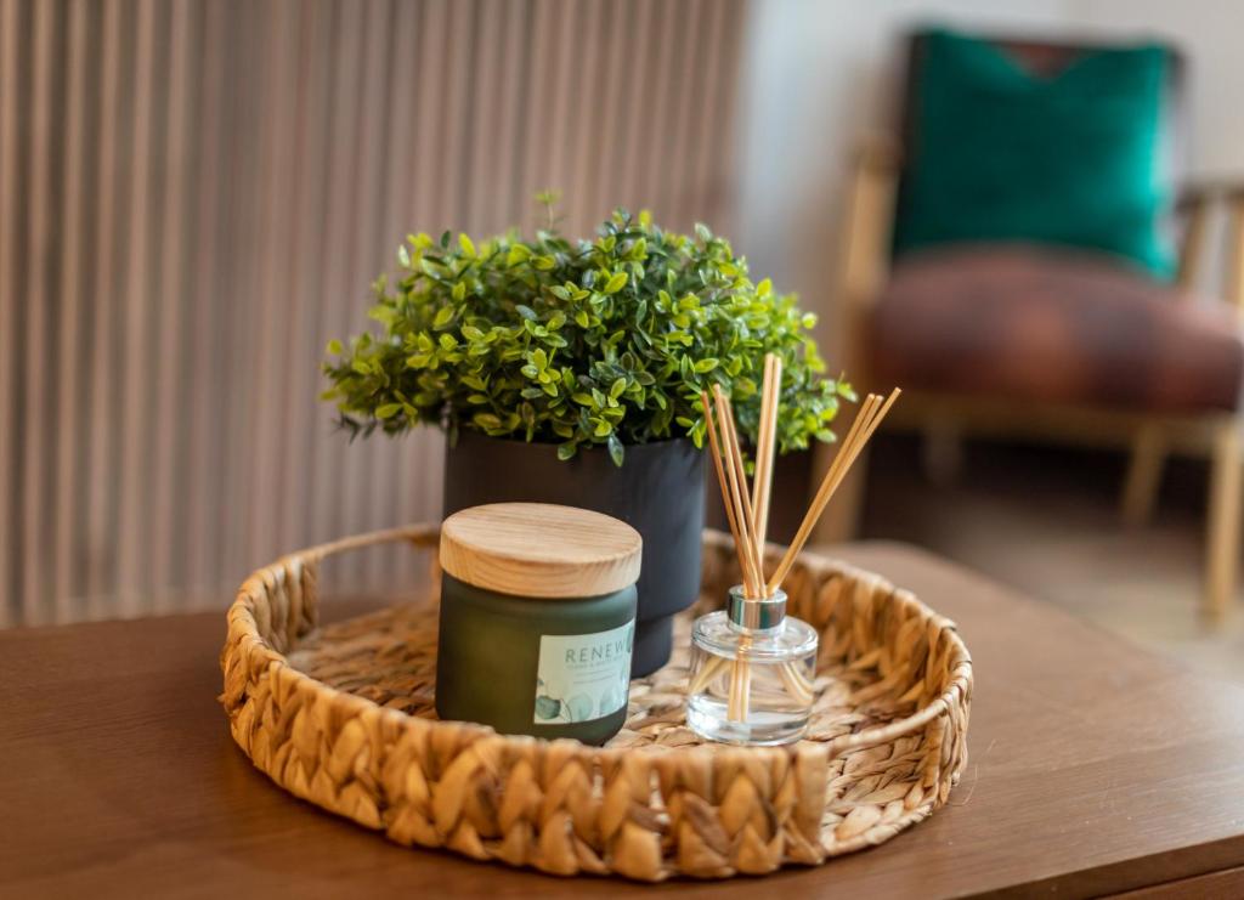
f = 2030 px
Q: will need to grip the black plant pot, how wide is it
A. 12.5 centimetres
B. 3.4 centimetres
C. 1.7 centimetres
D. 6.5 centimetres
A: A. 12.5 centimetres
Q: From the image, estimate how long the glass diffuser bottle located at column 755, row 615 really is.
A. 31.1 centimetres
B. 19.9 centimetres
A: B. 19.9 centimetres
Q: Tell me the distance from the viewpoint to the woven wicker tray.
A. 92.8 centimetres
B. 172.9 centimetres
A: A. 92.8 centimetres
